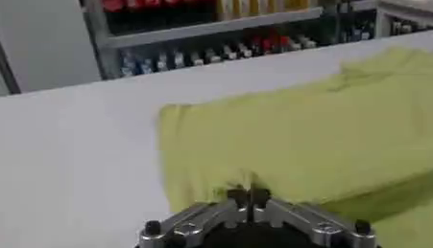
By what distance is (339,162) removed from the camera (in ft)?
0.99

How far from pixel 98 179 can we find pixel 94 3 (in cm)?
100.6

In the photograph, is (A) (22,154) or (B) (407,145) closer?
(B) (407,145)

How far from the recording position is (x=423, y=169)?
272 mm

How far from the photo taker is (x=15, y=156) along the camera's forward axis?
387mm

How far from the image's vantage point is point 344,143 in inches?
13.00

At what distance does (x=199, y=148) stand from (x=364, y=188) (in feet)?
0.57

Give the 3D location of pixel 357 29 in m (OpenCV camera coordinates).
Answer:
(0.660, -0.440, 1.442)

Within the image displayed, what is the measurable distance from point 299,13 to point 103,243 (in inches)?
48.24

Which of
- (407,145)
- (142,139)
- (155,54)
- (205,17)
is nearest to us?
(407,145)

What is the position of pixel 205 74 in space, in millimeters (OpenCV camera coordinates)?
(-20, -87, 554)

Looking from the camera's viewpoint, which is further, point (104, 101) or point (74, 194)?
point (104, 101)

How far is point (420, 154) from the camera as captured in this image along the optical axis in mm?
288

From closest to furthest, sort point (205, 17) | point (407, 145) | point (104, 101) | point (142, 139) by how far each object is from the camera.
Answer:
point (407, 145) < point (142, 139) < point (104, 101) < point (205, 17)

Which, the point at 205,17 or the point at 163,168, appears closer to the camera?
the point at 163,168

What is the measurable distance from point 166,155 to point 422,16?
1.01 meters

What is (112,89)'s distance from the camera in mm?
547

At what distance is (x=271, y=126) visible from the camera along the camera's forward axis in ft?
1.24

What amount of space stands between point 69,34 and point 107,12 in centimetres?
60.2

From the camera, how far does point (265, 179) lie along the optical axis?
297 millimetres

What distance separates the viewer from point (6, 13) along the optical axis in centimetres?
160.7

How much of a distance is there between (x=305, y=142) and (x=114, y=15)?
1084 millimetres

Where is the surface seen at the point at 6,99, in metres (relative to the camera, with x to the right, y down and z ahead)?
(-0.364, -0.042, 0.558)
